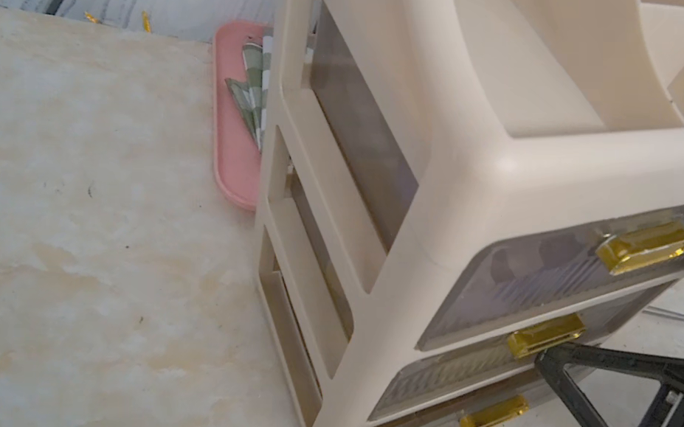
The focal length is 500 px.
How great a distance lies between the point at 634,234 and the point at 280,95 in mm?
166

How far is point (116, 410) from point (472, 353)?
0.217 m

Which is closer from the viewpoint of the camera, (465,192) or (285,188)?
(465,192)

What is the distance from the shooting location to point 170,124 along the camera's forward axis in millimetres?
441

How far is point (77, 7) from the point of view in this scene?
503 mm

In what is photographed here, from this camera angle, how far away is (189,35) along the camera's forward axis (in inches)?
20.74

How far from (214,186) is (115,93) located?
11.3 centimetres

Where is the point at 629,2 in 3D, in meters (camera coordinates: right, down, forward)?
(0.105, -0.071, 0.176)

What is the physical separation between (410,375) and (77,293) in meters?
0.239

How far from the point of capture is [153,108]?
1.465ft

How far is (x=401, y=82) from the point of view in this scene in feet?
0.506

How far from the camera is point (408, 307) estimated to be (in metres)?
0.157

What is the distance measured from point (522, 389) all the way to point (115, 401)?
0.799 ft

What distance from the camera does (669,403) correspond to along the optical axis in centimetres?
19.7

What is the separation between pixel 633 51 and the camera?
0.578 ft

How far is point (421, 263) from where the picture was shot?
0.142 m

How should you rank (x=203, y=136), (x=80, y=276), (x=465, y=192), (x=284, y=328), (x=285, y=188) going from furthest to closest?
(x=203, y=136) > (x=80, y=276) > (x=284, y=328) > (x=285, y=188) > (x=465, y=192)

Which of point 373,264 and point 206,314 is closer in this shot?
point 373,264

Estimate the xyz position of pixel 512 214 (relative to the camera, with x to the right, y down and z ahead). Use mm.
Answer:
(45, 1, 124)

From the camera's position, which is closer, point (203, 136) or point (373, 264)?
point (373, 264)

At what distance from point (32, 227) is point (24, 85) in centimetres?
12.5

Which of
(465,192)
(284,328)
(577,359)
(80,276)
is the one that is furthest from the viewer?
(80,276)

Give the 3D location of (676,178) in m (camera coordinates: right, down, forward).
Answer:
(0.103, -0.010, 0.142)
